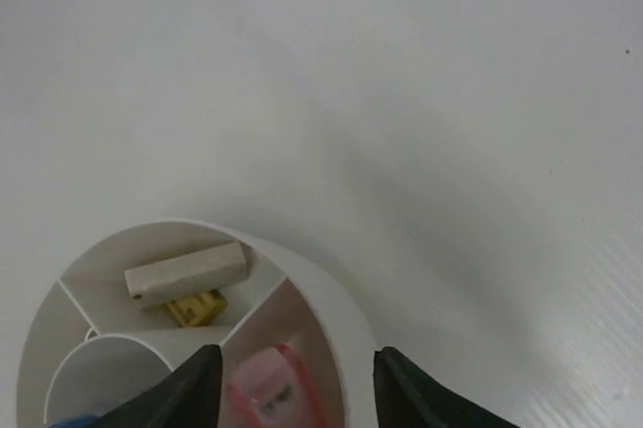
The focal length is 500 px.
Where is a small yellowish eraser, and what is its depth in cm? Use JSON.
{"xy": [197, 310], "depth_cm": 24.1}
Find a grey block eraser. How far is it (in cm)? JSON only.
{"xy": [186, 273], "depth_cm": 22.6}
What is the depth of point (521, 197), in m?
0.233
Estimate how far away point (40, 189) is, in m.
0.333
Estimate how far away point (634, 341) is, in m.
0.214
